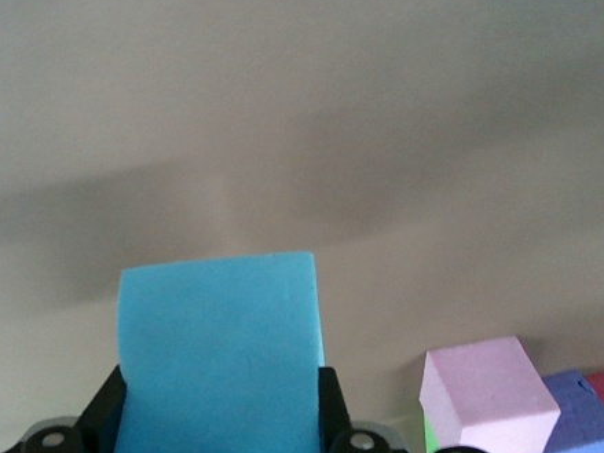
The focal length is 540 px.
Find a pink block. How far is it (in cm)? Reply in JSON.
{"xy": [487, 401], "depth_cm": 33.2}
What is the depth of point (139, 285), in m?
0.155
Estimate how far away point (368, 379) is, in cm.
37.9
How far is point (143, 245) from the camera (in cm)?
28.3
